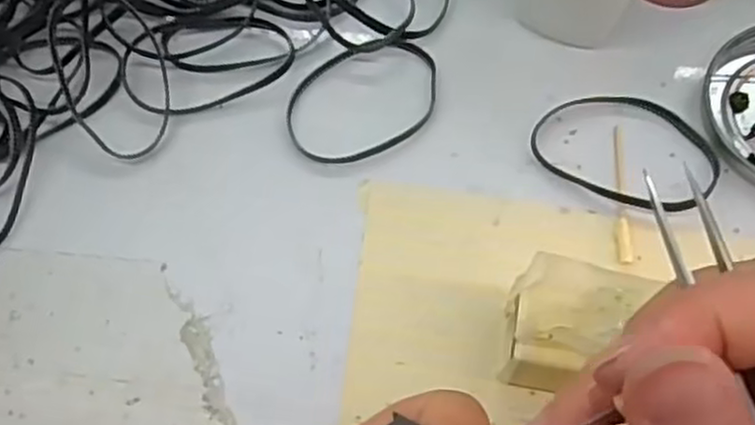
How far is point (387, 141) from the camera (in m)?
0.30
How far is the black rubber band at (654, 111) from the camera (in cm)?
28.6
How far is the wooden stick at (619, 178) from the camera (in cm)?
28.0
